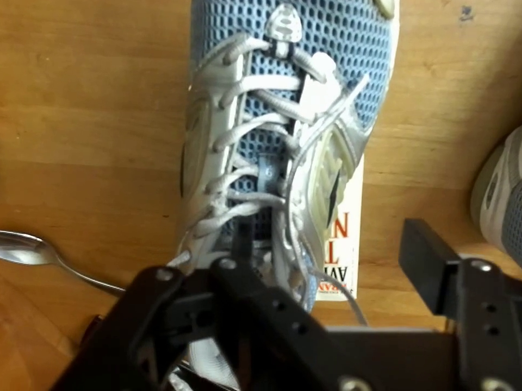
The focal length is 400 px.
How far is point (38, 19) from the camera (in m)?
0.268
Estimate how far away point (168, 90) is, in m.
0.287
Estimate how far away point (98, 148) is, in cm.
31.8
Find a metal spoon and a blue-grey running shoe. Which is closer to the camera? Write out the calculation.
Metal spoon: at (19, 247), depth ~ 35.9 cm
Blue-grey running shoe: at (292, 58), depth ~ 15.8 cm
Compare the depths: 15.8 < 35.9
Answer: blue-grey running shoe
